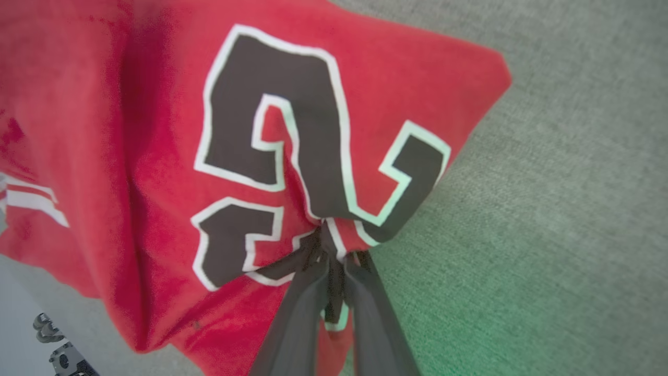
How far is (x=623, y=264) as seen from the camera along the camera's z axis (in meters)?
0.077

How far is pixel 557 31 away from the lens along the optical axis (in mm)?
85

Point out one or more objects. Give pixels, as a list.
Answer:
- garment (157, 131)

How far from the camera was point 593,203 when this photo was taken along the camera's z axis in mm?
80

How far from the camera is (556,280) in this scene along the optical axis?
0.081 metres

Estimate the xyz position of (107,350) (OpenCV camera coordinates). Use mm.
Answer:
(-124, 89, 135)

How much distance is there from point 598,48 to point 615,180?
0.045 m

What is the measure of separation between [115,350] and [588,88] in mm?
241

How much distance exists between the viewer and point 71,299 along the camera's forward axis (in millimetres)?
142

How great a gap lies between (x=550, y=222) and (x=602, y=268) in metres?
0.021

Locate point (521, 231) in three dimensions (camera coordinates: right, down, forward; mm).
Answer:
(62, 14, 84)

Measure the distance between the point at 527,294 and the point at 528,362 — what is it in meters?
0.023

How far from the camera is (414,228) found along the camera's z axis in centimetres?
9.1

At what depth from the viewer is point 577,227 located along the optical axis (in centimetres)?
8.0

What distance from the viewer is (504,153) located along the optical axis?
0.086 metres
